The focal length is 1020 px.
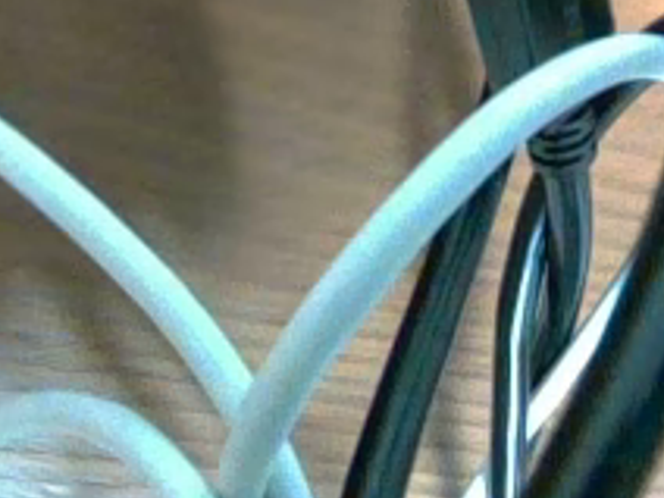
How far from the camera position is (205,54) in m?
0.13

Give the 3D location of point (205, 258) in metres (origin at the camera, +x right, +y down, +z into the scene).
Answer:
(-0.017, 0.001, 0.131)

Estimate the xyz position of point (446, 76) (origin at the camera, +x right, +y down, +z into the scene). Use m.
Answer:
(0.016, -0.024, 0.143)

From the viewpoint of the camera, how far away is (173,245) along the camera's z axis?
0.423 ft

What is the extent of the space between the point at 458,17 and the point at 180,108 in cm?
4.2

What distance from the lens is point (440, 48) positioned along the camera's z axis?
141mm

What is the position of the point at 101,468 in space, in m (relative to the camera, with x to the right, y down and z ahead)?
(-0.030, 0.028, 0.130)

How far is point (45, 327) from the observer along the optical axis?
0.404ft

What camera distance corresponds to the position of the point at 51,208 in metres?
0.12

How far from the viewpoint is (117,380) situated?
0.13 meters

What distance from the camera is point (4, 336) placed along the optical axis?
121 millimetres

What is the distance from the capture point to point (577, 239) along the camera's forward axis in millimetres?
144

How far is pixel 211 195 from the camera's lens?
13.0 cm
